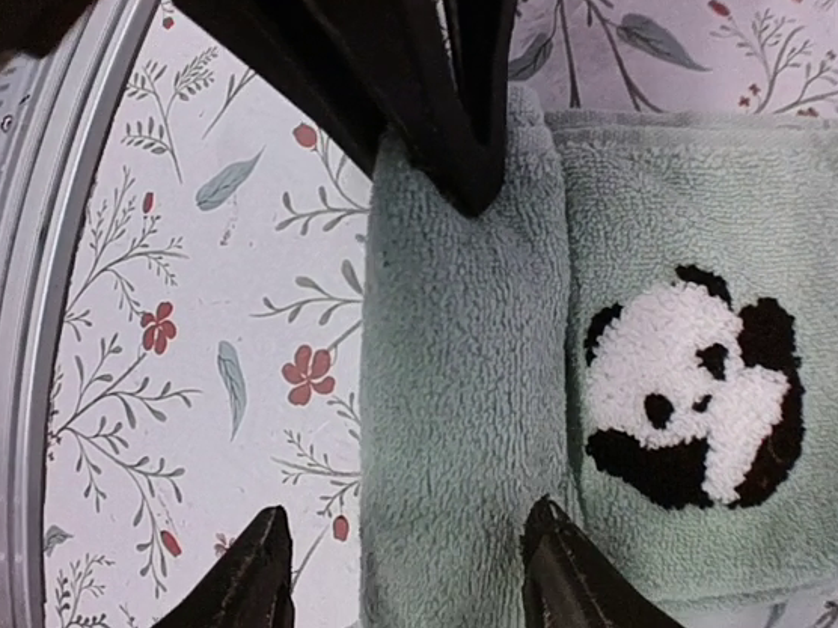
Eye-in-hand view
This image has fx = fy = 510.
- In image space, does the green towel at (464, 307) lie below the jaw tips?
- no
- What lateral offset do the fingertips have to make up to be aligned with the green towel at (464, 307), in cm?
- 1.2 cm to the right
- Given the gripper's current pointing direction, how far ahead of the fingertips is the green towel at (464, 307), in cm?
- 2.8 cm
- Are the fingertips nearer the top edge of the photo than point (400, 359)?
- no
